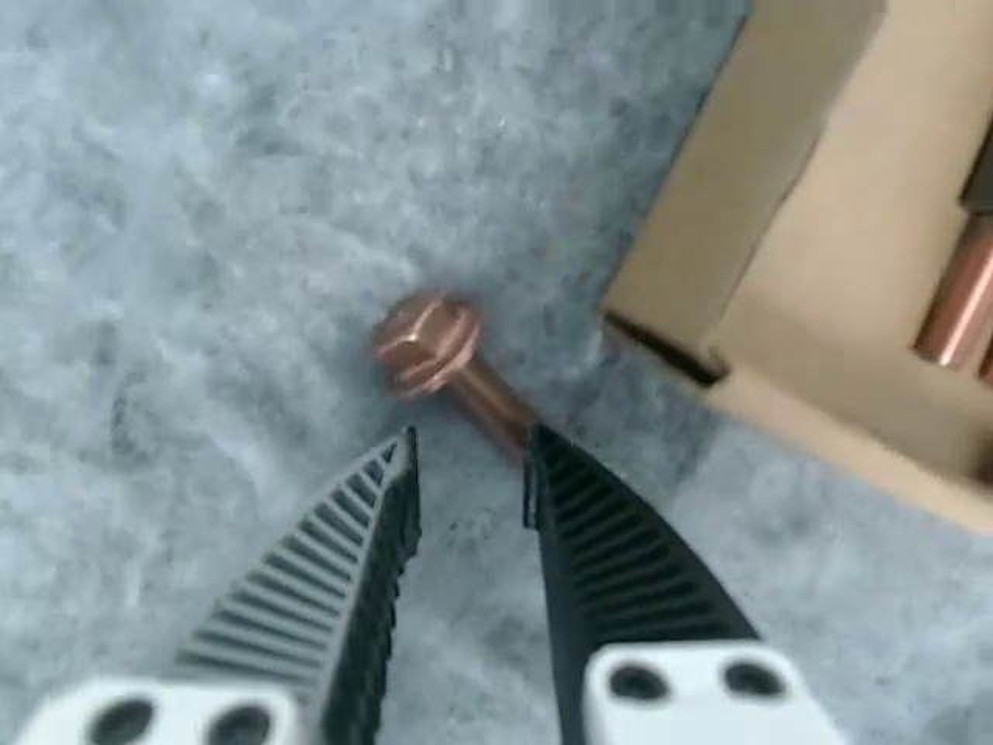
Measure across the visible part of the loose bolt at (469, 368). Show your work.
True span: about 2.9 cm
Edge pixels: (383, 320), (518, 395)
Span in the image = sqrt((518 - 383)^2 + (395 - 320)^2) = 154 px
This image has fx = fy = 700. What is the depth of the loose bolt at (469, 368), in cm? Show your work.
Distance from the camera = focal length * true span / span in the image = 700 * 2.9 / 154 = 13.2 cm
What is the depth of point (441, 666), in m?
0.146
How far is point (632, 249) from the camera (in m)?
0.134
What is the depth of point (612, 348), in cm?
13.9
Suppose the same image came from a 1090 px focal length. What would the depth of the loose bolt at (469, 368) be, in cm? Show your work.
Distance from the camera = focal length * true span / span in the image = 1090 * 2.9 / 154 = 20.5 cm
